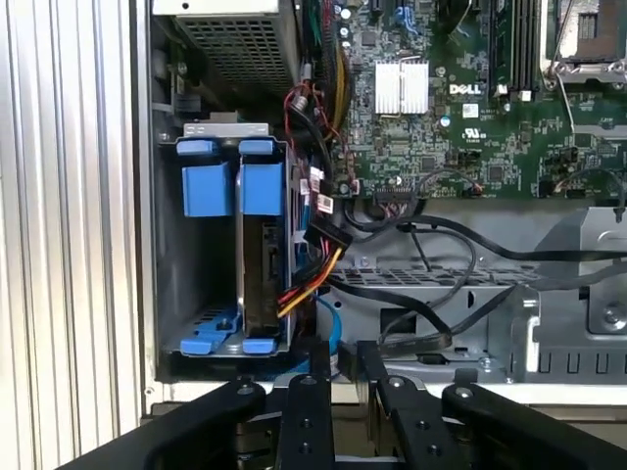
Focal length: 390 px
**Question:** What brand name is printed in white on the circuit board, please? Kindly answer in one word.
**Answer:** Dell

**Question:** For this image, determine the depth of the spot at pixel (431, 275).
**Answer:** ~30.6 centimetres

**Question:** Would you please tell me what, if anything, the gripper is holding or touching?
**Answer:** The gripper doesn't appear to be holding anything, though its fingertips are close to some cables.

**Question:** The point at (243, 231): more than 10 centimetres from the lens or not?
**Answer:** yes

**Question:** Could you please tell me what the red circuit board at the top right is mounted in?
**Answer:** The circuit board is actually green, and it is mounted inside an open computer case.

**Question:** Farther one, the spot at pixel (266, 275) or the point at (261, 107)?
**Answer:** the point at (261, 107)

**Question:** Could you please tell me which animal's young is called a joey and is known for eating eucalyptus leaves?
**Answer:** The koala

